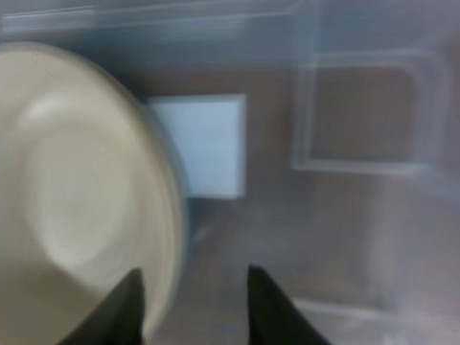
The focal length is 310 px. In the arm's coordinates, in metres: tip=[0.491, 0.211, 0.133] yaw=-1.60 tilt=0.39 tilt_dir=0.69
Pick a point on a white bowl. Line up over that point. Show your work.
White bowl: at (53, 207)
Going straight down, the gripper lands at: (238, 194)
Offset right in the image ≈ -0.145 m
Offset up in the image ≈ -0.016 m
Image right, in the arm's axes = (cos(yaw), sin(yaw)) = (cos(-1.60), sin(-1.60)) = (-0.029, -1.000)
Image up, in the arm's axes = (-sin(yaw), cos(yaw)) = (1.000, -0.029)
Move = offset right · image right + offset up · image up = -0.145 · (-0.029, -1.000) + (-0.016) · (1.000, -0.029) = (-0.012, 0.145) m
Goal = tip + move = (0.491, 0.211) + (-0.012, 0.145) = (0.479, 0.356) m
Length of the move = √((-0.012)² + 0.145²) = 0.145 m
Lined up already (within 0.02 m)? 0.145 ≥ 0.02, so no
